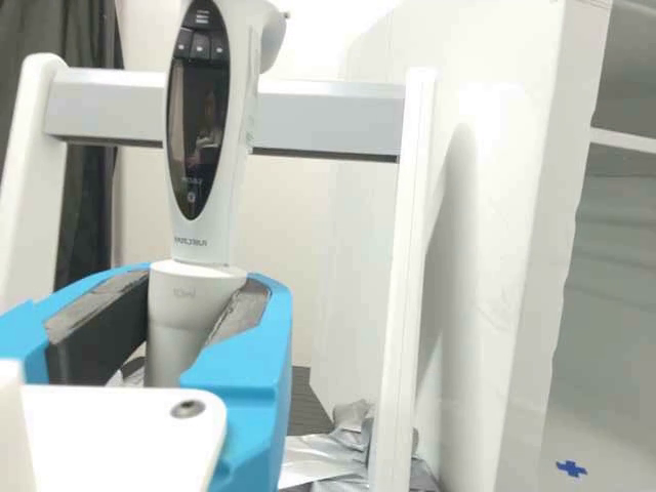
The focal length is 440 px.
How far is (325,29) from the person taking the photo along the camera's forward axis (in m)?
1.001

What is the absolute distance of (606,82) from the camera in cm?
44.4

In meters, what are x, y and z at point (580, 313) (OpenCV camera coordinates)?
(0.305, 0.083, 0.554)

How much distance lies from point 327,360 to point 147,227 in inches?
30.56

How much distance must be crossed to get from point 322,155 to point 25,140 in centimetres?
20.6

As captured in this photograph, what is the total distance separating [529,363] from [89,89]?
1.130 ft

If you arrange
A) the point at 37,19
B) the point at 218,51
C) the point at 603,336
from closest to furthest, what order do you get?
1. the point at 218,51
2. the point at 603,336
3. the point at 37,19

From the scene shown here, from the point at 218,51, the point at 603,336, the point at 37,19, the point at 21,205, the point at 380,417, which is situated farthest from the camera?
the point at 37,19

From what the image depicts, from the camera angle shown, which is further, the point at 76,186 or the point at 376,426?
the point at 76,186

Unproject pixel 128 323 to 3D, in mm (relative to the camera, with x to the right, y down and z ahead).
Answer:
(-52, 20, 114)

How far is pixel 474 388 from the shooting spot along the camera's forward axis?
292 mm

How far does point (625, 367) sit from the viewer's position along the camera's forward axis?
0.500 m

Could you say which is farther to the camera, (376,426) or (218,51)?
(376,426)

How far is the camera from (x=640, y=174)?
468mm

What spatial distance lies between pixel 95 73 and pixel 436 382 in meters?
0.334

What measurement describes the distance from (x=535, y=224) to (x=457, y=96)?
0.117m

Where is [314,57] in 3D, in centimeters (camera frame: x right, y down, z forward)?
(-4.1, -42.6, 101.6)

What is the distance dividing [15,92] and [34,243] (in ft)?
2.849

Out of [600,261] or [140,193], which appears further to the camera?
[140,193]

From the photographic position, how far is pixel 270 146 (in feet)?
0.989

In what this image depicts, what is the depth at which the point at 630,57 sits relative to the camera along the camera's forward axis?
1.216ft

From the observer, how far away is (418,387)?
1.167 ft

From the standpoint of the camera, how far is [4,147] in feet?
3.189
